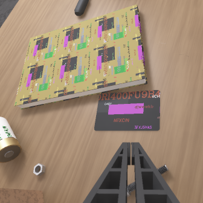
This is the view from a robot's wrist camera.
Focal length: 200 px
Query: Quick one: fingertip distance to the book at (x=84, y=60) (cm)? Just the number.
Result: 18.1
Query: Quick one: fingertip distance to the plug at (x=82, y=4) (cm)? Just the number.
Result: 30.9
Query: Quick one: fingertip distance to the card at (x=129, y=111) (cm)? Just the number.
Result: 9.5
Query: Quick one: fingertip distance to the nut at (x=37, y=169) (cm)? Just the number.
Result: 16.2
